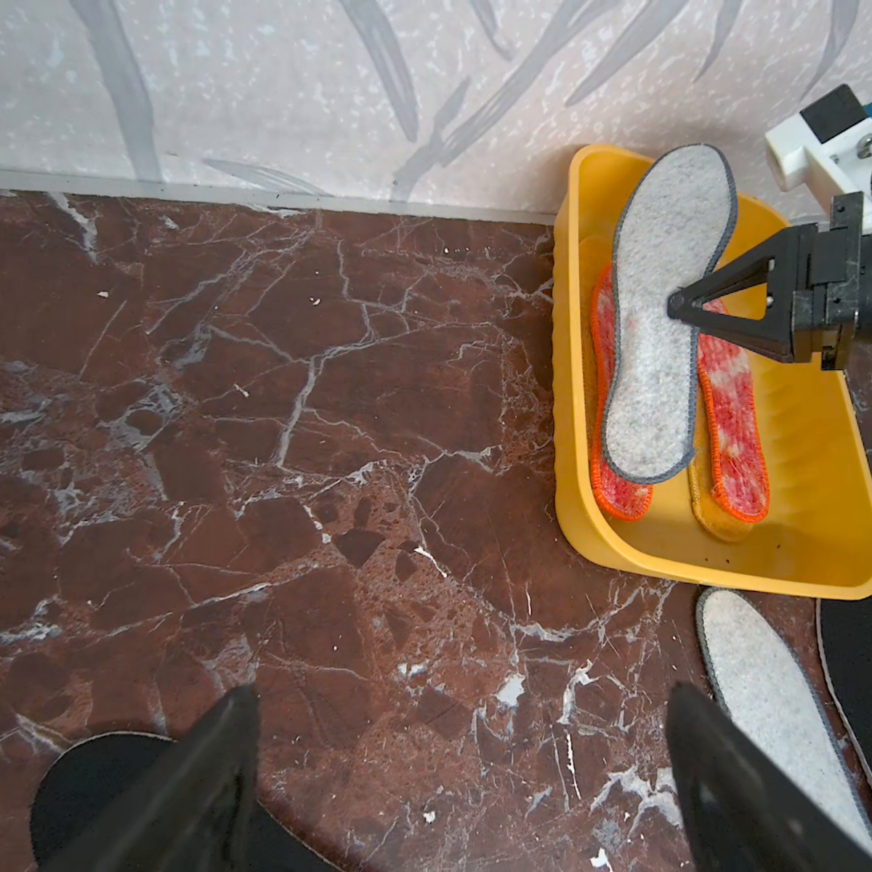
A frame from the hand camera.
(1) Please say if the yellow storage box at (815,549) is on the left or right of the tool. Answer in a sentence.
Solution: Relative to the end effector, the yellow storage box falls on the right.
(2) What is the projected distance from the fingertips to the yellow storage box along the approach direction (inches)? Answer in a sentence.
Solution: In the pointing direction, the distance still to close between the jaws and the yellow storage box is 9.7 inches.
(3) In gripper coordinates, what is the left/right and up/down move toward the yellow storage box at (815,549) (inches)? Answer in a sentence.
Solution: Aligning the claw with the yellow storage box at (815,549) in the tool frame takes 10.9 inches right and 6.5 inches down.
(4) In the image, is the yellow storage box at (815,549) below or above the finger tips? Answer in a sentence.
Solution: In the image, the yellow storage box at (815,549) is above the finger tips.
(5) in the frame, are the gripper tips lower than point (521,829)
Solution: No.
